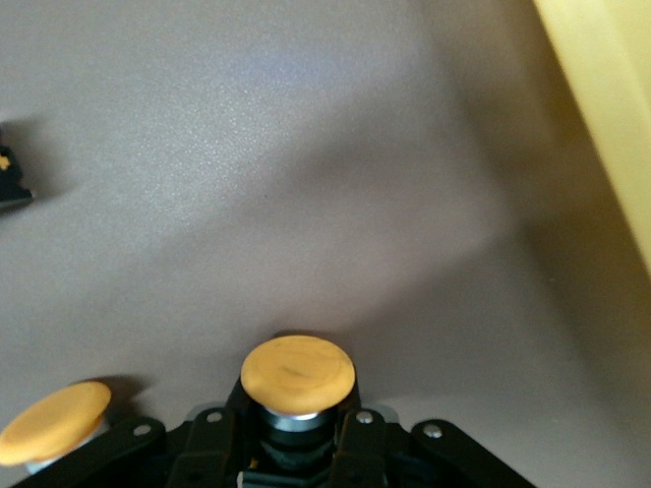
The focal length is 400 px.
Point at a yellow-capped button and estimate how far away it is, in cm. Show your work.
Pixel: (297, 375)
Opposite edges: (241, 375), (354, 375)
Apparent size = 354 - 241 = 113 px
True size ~ 3.9 cm
Depth = focal length * true size / apparent size = 400 * 3.9 / 113 = 13.8 cm
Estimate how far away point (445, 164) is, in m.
0.136
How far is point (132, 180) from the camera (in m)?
0.145
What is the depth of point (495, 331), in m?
0.150
